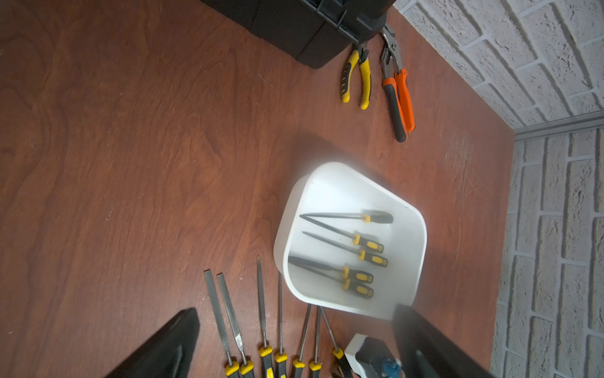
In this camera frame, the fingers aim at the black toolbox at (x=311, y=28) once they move up.
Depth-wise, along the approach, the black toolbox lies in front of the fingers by 24 centimetres.
